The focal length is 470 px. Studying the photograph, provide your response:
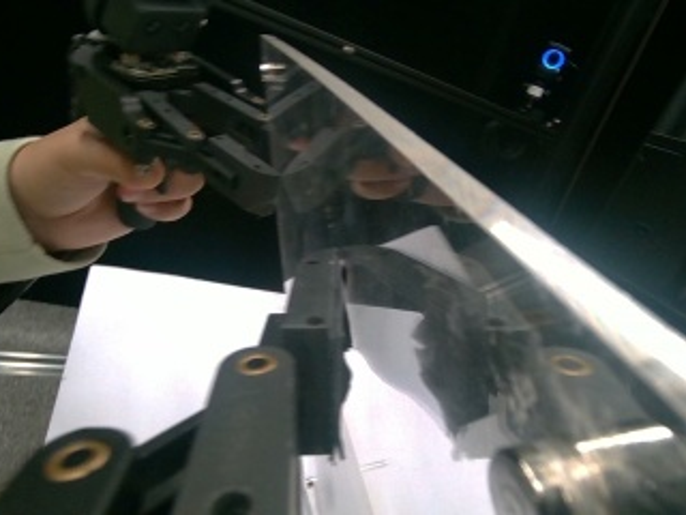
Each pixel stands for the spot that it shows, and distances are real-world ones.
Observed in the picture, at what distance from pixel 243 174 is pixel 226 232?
3.617ft

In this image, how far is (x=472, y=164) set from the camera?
1.45 metres

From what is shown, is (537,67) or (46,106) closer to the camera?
(46,106)

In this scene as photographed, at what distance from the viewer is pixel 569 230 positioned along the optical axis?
1.56m

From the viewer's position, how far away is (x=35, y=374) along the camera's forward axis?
45.40 inches

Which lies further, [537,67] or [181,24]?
[537,67]

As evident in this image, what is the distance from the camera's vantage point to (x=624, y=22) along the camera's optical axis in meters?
1.34

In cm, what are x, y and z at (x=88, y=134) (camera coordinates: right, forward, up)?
(-14.8, 27.4, 7.2)

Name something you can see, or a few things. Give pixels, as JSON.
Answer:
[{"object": "tilted panel", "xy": [500, 247]}]

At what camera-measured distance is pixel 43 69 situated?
3.517 ft

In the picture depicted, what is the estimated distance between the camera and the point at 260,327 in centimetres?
56.5

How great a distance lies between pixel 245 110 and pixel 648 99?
1.56 meters

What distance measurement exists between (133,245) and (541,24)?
4.340 ft

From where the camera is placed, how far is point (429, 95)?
4.307 feet

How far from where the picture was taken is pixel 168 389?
1.396 feet

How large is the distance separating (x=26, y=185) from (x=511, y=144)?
1.39 metres

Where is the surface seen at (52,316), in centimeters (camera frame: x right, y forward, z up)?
(-81.8, 132.4, -16.6)

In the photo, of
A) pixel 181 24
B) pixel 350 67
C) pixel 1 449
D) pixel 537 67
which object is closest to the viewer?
pixel 181 24
